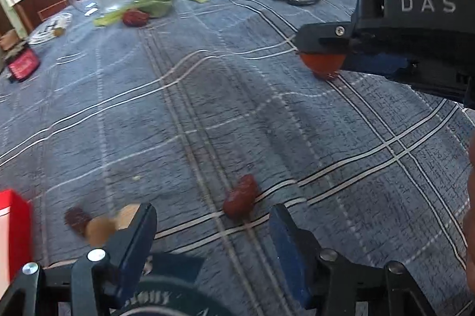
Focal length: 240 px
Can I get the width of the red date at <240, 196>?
17 millimetres
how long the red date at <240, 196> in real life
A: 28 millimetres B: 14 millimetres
A
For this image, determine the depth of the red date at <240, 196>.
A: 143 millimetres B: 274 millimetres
A
